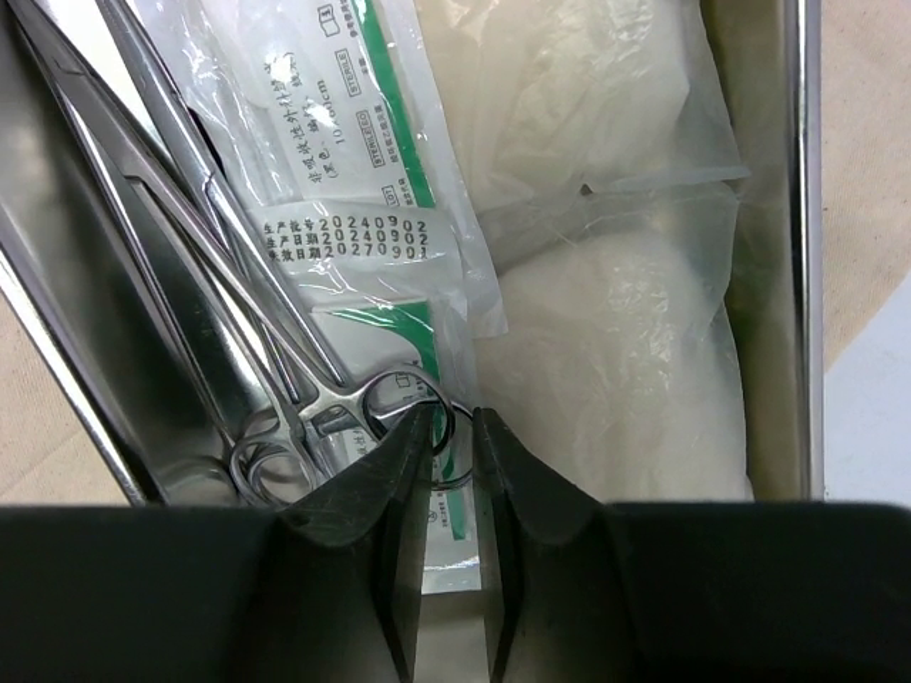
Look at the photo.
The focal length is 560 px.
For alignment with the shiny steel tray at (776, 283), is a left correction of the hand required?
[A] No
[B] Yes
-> [A]
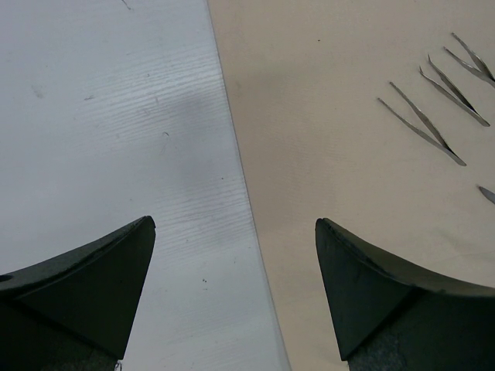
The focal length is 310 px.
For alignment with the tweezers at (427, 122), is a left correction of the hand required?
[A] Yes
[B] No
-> [B]
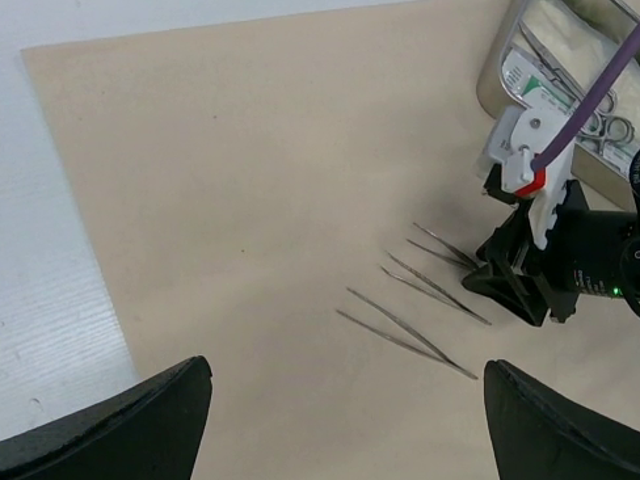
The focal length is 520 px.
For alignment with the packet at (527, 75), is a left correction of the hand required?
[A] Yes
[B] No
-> [B]
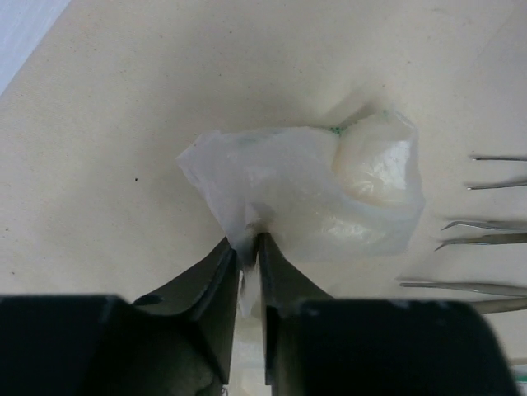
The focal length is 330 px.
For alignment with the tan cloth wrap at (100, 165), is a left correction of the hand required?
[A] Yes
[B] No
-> [A]
